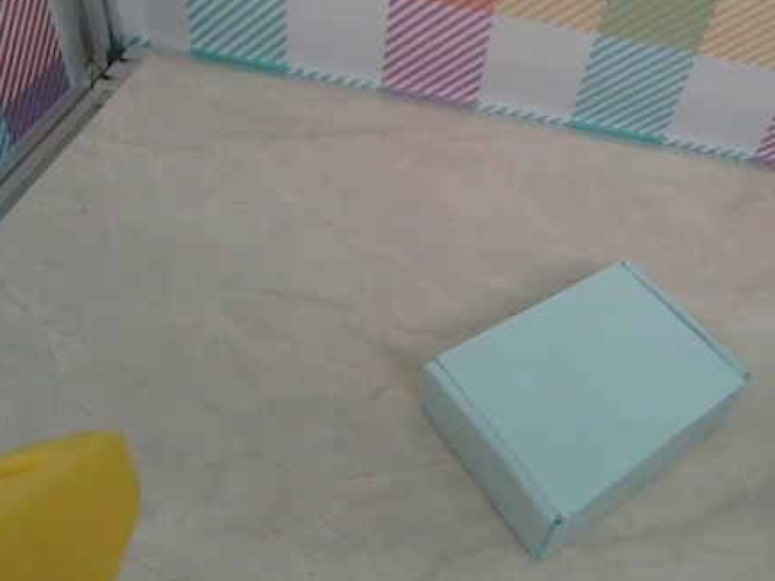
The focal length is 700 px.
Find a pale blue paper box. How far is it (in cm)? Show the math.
Location: (567, 405)
Endpoints: (528, 310), (650, 479)
Size in the image = √((650 − 528)² + (479 − 310)²) = 208 px
Actual size ≈ 10.8 cm
Distance = focal length × actual size / size in the image = 700 × 10.8 / 208 = 36.3 cm
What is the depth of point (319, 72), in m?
0.630
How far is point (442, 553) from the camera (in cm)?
33.3
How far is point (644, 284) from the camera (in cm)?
42.9
